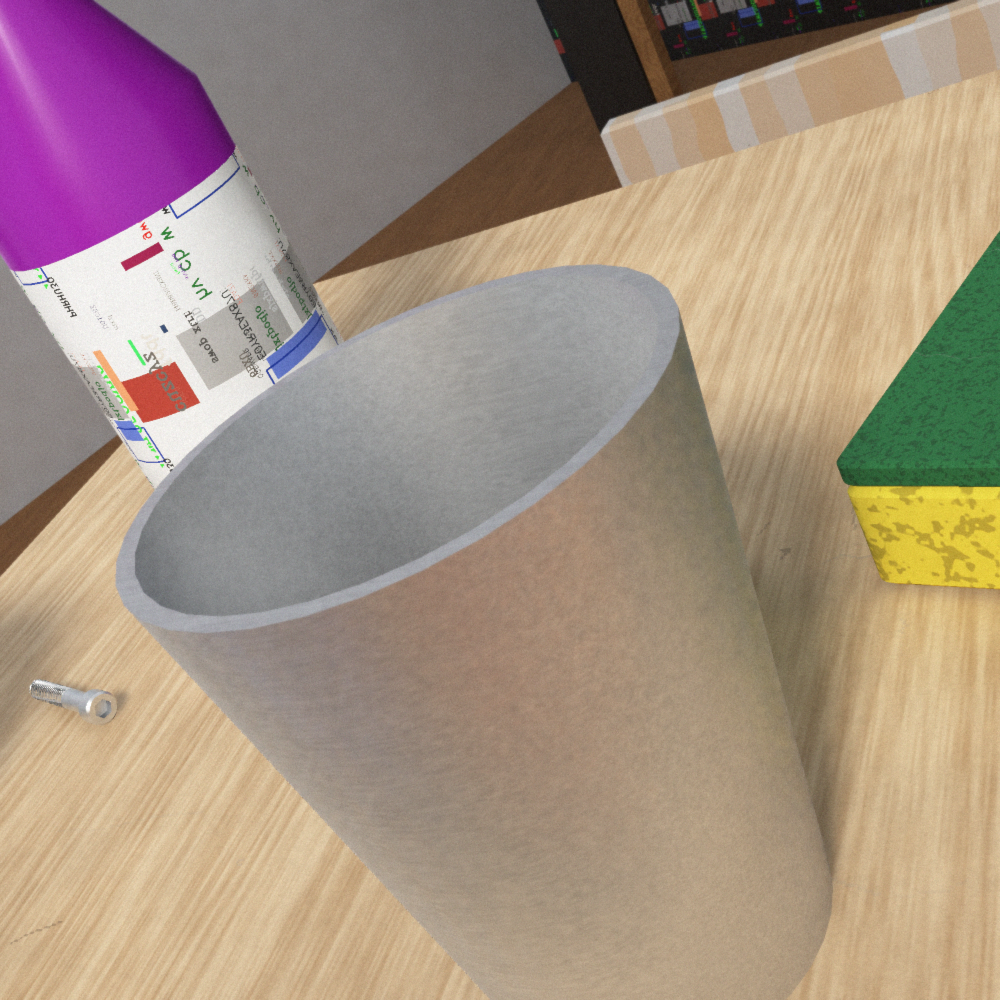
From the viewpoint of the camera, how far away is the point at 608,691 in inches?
7.00

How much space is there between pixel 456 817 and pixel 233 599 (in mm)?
56

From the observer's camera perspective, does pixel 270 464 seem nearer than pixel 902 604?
Yes

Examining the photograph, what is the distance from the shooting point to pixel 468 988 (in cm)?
25.0

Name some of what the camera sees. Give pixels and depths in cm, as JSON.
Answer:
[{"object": "cup", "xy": [515, 658], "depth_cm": 17.0}]

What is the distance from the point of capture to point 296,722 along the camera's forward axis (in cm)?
17.8

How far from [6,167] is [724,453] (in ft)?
0.61

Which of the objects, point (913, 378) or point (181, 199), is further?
point (181, 199)

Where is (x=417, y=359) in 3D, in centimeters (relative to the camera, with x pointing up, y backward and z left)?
(2.3, -23.6, 1.4)

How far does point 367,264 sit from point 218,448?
10.599ft

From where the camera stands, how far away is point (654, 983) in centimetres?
20.6

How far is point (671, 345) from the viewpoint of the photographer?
181mm

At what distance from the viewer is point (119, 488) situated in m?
0.54

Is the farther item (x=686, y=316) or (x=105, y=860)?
(x=686, y=316)

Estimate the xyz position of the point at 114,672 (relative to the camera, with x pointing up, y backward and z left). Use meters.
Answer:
(-0.049, -0.412, 0.111)

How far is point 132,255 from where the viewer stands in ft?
1.10

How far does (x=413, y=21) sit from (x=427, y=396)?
3.59 m

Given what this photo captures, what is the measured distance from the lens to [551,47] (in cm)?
393.5
